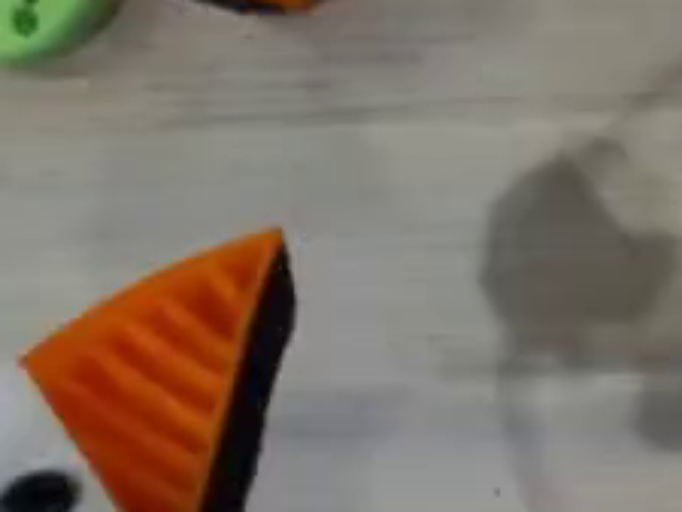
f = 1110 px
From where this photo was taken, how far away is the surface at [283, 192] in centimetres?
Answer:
39.8 centimetres
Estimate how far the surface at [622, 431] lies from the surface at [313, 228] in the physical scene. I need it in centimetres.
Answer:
12.8 centimetres
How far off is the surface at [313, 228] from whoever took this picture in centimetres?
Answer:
39.6 centimetres
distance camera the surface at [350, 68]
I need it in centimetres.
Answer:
38.6 centimetres
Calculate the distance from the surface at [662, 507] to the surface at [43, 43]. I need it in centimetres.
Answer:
26.4 centimetres
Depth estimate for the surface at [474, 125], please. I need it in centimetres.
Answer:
37.4 centimetres
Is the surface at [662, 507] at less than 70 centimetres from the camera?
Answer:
Yes
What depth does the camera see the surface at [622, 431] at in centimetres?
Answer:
36.9 centimetres
